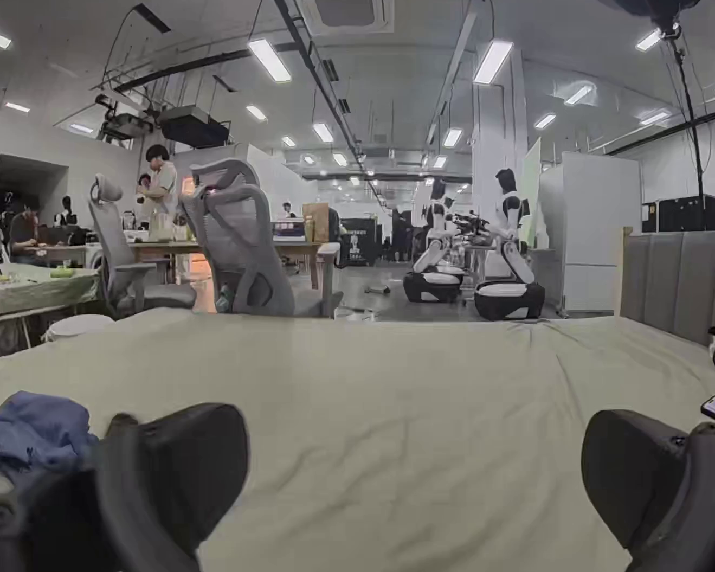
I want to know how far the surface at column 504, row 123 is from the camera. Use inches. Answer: Around 194.2 inches
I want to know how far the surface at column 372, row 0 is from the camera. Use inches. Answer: Around 87.1 inches
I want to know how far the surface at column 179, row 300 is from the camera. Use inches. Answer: Around 61.0 inches
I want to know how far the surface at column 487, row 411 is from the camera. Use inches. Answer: Around 18.3 inches
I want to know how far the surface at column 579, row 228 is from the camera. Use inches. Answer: Around 99.0 inches
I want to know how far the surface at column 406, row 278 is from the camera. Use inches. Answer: Around 148.2 inches
